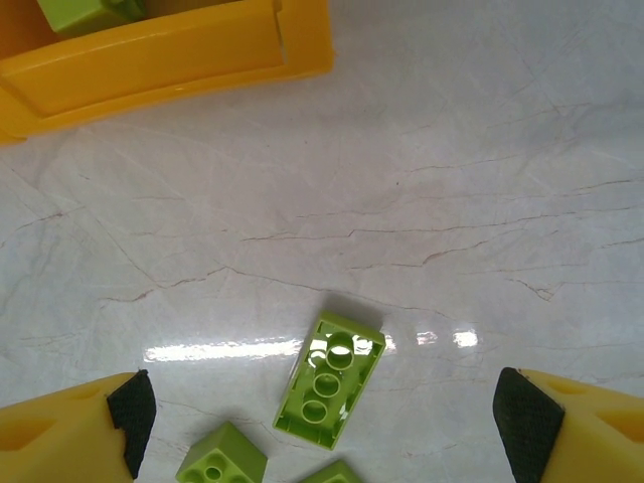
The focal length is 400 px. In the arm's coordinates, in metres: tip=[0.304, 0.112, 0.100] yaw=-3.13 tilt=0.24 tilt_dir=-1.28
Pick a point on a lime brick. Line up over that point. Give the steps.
Lime brick: at (329, 379)
Where the gripper would land: (336, 275)
Gap right in the picture ≈ -0.004 m
Gap up in the picture ≈ -0.050 m
Picture right, in the arm's axes = (cos(yaw), sin(yaw)) = (cos(-3.13), sin(-3.13)) = (-1.000, -0.012)
Picture up, in the arm's axes = (-sin(yaw), cos(yaw)) = (0.012, -1.000)
Move = gap right · picture right + gap up · picture up = -0.004 · (-1.000, -0.012) + (-0.050) · (0.012, -1.000) = (0.003, 0.050) m
New position = tip + move = (0.304, 0.112) + (0.003, 0.050) = (0.307, 0.162) m
Distance to move = √(0.003² + 0.050²) = 0.050 m
Lined up already (within 0.02 m)? 0.050 ≥ 0.02, so no
